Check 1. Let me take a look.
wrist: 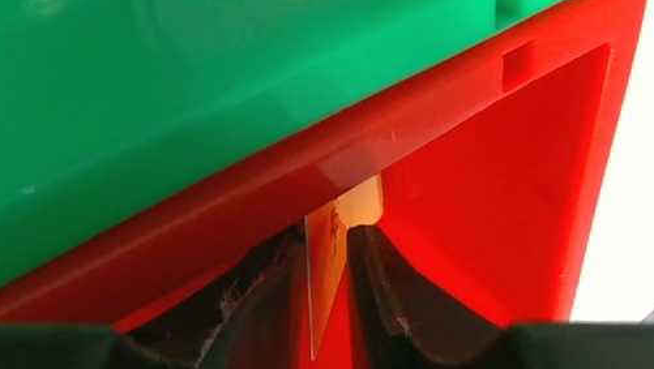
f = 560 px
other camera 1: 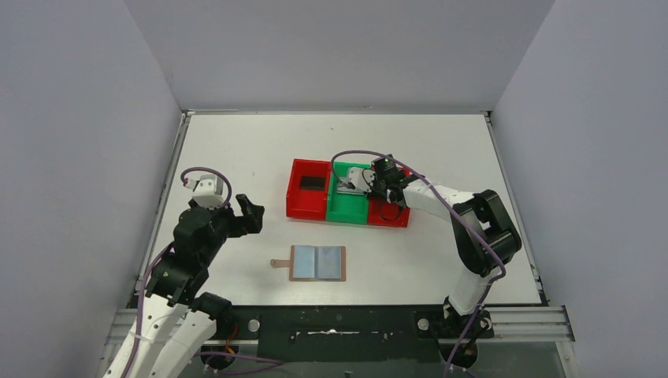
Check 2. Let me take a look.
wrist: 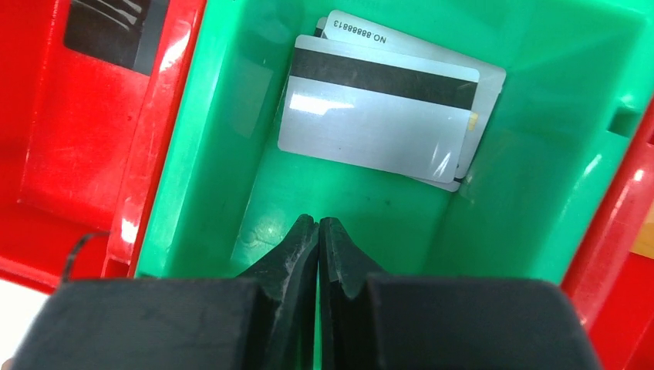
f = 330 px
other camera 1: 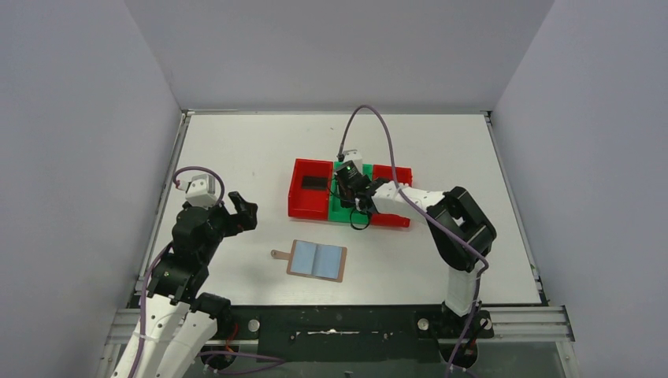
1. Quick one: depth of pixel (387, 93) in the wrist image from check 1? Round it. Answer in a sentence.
Judging by eye, pixel (387, 93) in the wrist image from check 1 is 8 cm from the camera.
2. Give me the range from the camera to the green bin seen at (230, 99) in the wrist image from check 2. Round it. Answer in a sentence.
Seen from the camera, the green bin seen at (230, 99) in the wrist image from check 2 lies at a depth of 11 cm.
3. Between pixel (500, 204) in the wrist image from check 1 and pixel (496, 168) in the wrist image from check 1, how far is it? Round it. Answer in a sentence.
The 3D distance between pixel (496, 168) in the wrist image from check 1 and pixel (500, 204) in the wrist image from check 1 comes to 1 cm.
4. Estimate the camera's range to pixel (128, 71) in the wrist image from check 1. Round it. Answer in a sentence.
From the lens, pixel (128, 71) in the wrist image from check 1 is about 7 cm away.
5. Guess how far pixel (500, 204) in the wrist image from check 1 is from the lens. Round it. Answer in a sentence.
The range from the camera to pixel (500, 204) in the wrist image from check 1 is 14 cm.
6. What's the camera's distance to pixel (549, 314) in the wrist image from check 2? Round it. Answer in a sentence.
The scene depth at pixel (549, 314) in the wrist image from check 2 is 3 cm.
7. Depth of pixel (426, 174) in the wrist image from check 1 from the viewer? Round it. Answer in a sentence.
The z-distance from the camera to pixel (426, 174) in the wrist image from check 1 is 16 cm.
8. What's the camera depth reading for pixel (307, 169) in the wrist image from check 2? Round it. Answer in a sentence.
Along the camera's viewing axis, pixel (307, 169) in the wrist image from check 2 is 17 cm out.
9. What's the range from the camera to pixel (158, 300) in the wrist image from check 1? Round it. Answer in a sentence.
The picture puts pixel (158, 300) in the wrist image from check 1 at a depth of 8 cm.
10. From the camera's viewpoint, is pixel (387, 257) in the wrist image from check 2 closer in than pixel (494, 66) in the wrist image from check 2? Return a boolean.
false
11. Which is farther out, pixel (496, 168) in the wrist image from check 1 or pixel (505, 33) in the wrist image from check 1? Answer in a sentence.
Comparing how far pixel (496, 168) in the wrist image from check 1 and pixel (505, 33) in the wrist image from check 1 are from the camera, the farther is pixel (496, 168) in the wrist image from check 1.
